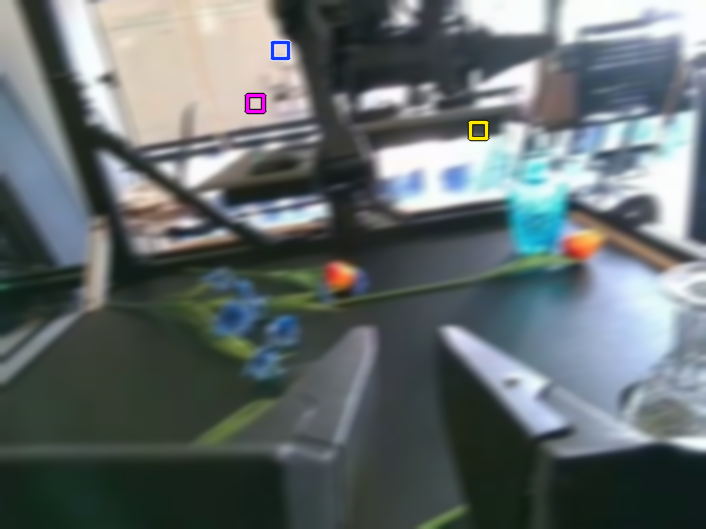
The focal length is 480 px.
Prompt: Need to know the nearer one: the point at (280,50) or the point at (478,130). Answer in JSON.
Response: {"answer": "point at (478,130)"}

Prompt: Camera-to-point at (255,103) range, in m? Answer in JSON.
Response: {"answer_m": 3.339}

